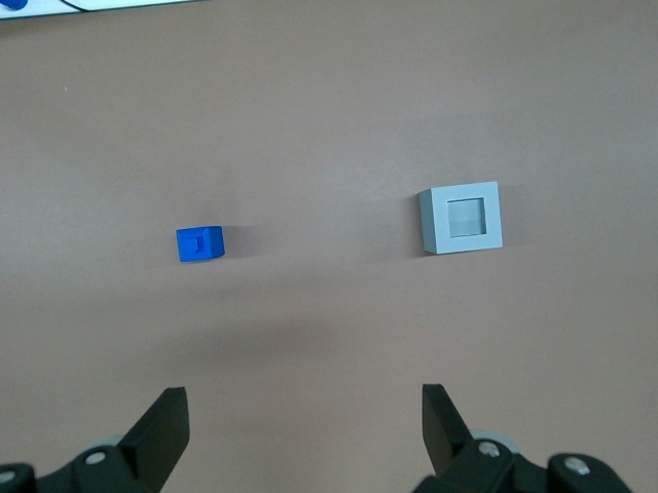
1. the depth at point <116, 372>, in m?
0.631m.
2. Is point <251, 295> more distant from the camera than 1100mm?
No.
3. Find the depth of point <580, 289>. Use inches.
24.3in.
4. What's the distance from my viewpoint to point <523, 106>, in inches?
23.8in.
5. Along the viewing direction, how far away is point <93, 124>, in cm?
61.2cm.
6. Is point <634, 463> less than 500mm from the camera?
No.
